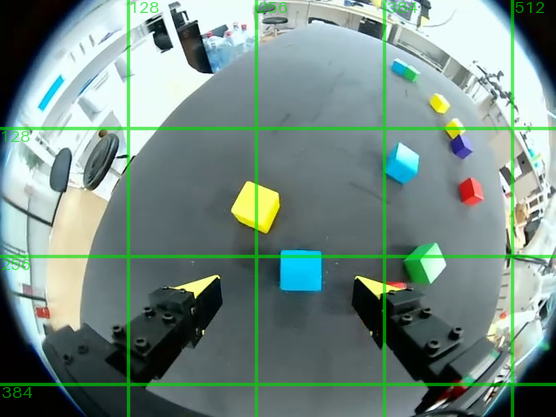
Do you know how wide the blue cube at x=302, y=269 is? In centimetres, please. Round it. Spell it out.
Three centimetres

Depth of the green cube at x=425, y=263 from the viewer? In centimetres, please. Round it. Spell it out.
Thirteen centimetres

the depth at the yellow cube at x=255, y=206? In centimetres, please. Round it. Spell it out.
Fourteen centimetres

